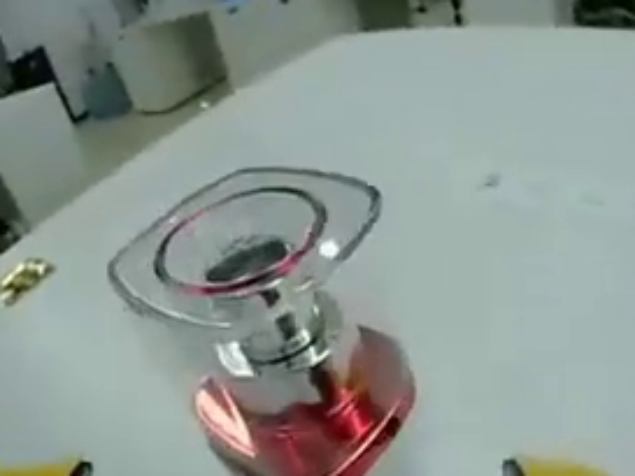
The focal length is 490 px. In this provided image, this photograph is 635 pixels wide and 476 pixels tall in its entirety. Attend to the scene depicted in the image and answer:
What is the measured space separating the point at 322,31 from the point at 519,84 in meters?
2.219

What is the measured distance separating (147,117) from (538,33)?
3481 mm

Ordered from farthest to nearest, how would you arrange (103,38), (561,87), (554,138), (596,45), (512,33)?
(103,38) → (512,33) → (596,45) → (561,87) → (554,138)

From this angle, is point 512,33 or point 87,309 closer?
point 87,309

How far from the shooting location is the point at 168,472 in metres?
0.230

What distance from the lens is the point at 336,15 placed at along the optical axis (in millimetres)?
2617

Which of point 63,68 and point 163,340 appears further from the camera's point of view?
point 63,68

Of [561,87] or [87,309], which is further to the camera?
[561,87]

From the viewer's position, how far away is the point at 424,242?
1.134 feet

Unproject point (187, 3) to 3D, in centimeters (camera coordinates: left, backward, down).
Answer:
(91.8, -317.3, -169.8)

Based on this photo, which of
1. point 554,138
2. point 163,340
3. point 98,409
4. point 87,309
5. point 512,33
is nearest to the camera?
point 98,409

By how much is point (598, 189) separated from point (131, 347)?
1.229 feet

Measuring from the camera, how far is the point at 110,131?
11.976 ft

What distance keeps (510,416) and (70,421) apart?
0.260 meters

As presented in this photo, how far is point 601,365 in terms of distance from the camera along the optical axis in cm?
22.3

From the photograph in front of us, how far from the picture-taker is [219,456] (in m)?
0.231

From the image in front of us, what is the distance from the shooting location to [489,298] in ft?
0.937

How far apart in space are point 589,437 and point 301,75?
70.7 centimetres

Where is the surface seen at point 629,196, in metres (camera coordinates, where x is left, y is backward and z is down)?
(-0.245, -0.331, -0.034)

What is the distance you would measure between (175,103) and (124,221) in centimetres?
343.9

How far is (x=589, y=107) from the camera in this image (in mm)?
473

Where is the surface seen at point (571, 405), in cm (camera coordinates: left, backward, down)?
(-12.6, -21.1, 8.2)

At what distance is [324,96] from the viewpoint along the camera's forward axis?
0.664 meters
